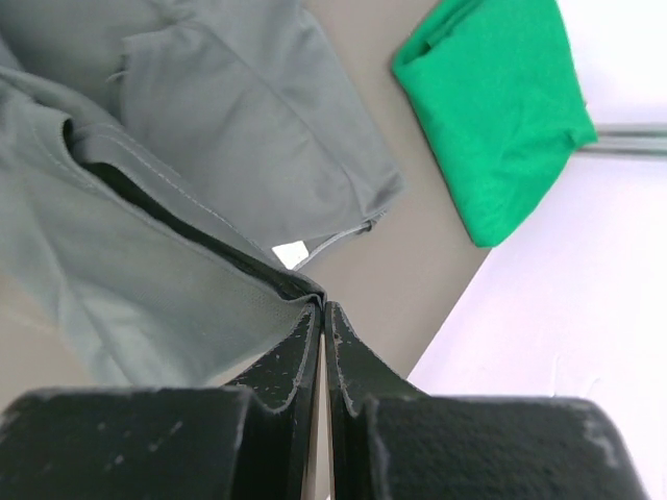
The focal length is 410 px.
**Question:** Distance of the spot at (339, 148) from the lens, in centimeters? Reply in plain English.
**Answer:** The spot at (339, 148) lies at roughly 31 centimeters from the camera.

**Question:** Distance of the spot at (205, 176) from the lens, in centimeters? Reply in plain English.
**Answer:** The spot at (205, 176) lies at roughly 26 centimeters from the camera.

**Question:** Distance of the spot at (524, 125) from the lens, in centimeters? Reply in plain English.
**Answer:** The spot at (524, 125) lies at roughly 41 centimeters from the camera.

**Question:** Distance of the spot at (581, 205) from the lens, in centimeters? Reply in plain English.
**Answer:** The spot at (581, 205) lies at roughly 49 centimeters from the camera.

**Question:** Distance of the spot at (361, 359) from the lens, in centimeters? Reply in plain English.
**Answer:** The spot at (361, 359) lies at roughly 9 centimeters from the camera.

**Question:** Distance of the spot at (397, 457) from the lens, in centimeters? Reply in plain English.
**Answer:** The spot at (397, 457) lies at roughly 3 centimeters from the camera.

